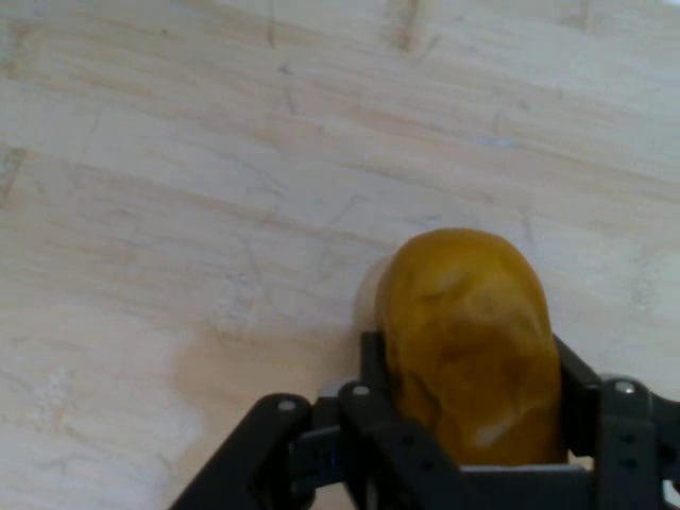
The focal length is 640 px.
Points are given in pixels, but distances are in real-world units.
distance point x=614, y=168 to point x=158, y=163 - 164 millimeters
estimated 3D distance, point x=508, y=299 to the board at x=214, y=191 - 120 millimeters
